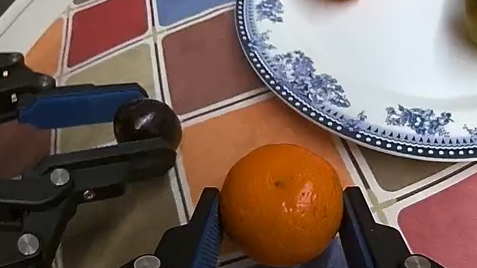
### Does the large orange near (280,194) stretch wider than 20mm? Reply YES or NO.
YES

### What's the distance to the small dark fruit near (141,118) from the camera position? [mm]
134mm

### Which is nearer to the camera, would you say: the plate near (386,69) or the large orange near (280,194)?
the large orange

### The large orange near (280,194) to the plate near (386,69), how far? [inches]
3.8in

